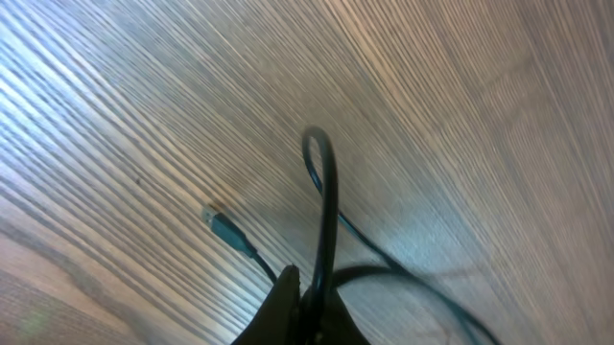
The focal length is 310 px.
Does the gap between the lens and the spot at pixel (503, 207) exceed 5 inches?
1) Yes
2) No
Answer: 1
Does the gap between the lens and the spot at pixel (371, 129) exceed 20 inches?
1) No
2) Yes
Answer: 1
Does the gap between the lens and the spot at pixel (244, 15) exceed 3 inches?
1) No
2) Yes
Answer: 2
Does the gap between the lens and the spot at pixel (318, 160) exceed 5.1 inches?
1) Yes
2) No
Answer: 1
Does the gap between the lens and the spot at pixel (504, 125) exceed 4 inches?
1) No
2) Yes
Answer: 2
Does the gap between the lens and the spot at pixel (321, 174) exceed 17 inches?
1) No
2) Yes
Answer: 1
